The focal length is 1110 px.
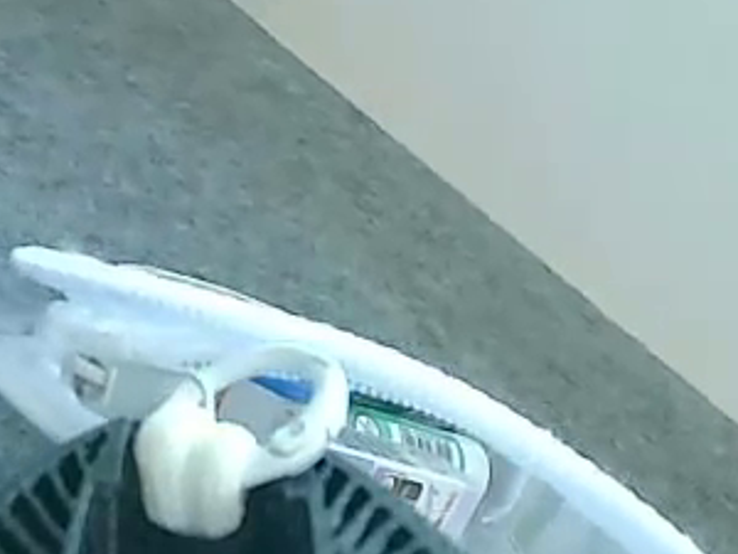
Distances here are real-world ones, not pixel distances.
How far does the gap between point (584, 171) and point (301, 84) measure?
0.13 metres

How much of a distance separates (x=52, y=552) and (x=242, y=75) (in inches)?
15.70

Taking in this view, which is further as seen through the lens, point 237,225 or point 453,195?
point 453,195

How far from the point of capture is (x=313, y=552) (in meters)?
0.10

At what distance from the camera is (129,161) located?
1.269 feet

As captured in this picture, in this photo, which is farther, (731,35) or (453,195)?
(453,195)

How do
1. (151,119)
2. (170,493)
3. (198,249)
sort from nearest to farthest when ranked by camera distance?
(170,493) < (198,249) < (151,119)

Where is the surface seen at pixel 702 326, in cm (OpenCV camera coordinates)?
(13.7, 2.0, 47.7)

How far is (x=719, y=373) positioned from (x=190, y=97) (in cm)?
24.7

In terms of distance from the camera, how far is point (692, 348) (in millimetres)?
481

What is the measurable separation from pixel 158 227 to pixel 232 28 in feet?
0.59

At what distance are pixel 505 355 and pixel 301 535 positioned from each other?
31.4 cm

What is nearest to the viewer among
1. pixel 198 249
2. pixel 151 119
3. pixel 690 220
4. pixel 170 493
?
pixel 170 493

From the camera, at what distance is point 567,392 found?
0.42 meters

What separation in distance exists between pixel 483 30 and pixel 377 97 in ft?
0.20

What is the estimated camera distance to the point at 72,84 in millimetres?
406

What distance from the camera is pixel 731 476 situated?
0.44 metres

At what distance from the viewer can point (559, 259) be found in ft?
1.63

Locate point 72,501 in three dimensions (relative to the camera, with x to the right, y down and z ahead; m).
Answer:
(-0.030, 0.023, 0.110)

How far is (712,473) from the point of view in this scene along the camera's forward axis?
43.6cm

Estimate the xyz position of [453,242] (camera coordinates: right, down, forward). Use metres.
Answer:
(0.035, -0.014, 0.467)

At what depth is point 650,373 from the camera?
18.66 inches

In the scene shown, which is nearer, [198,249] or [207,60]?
[198,249]
